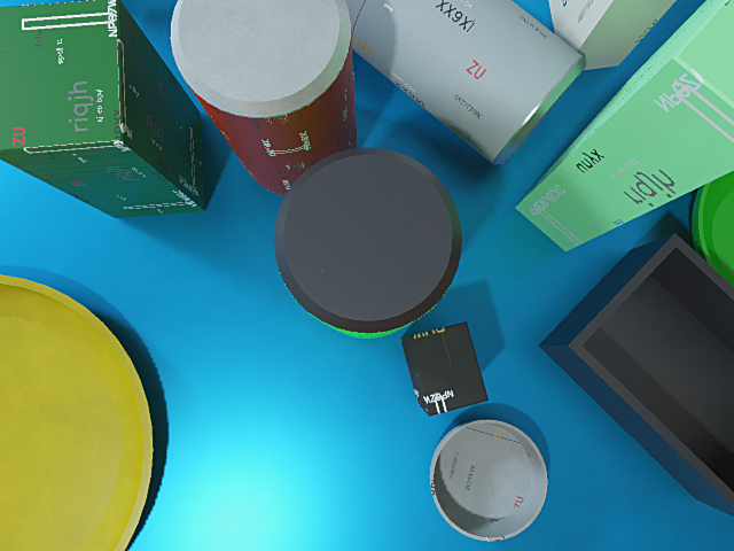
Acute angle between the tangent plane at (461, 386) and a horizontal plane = 0°
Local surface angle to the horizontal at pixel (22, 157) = 90°
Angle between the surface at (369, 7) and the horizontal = 44°
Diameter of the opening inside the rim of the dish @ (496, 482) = 5 cm
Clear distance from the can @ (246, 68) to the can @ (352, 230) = 2 cm
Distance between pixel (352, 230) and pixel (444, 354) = 8 cm
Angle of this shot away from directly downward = 7°
